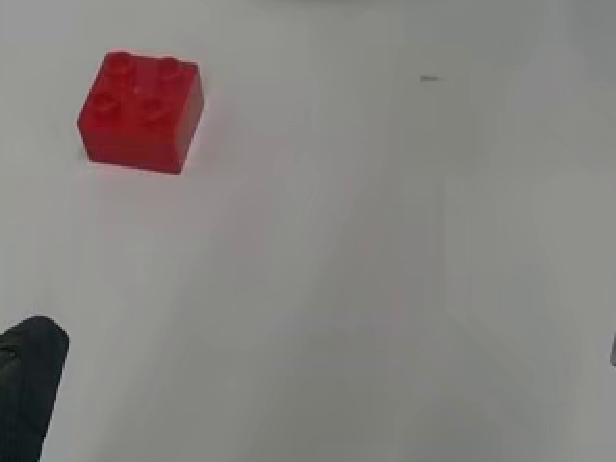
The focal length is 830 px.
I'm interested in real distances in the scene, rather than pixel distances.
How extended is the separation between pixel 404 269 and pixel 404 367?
3.1cm

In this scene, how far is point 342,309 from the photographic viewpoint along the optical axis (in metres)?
0.235

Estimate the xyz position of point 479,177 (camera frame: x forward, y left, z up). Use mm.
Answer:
(259, -53, 16)

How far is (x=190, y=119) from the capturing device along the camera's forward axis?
26.6cm

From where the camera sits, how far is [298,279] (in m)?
0.241

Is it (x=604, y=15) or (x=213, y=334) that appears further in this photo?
(x=604, y=15)

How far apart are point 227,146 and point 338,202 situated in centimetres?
4.2

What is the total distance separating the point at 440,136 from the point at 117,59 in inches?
4.23

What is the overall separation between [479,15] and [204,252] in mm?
134

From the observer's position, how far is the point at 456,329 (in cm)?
23.0

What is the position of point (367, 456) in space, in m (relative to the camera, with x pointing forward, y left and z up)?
(0.210, -0.015, -0.059)

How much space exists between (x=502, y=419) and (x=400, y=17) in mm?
152

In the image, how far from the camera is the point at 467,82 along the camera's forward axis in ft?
0.924

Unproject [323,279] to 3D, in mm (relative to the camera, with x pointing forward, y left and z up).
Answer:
(241, -4, -15)

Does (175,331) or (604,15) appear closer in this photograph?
(175,331)

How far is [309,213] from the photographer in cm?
25.4

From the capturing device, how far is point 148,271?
0.244 m

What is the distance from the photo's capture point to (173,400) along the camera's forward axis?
8.66 inches

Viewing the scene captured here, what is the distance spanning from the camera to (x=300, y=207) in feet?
0.839

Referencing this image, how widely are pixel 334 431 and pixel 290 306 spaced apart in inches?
1.56
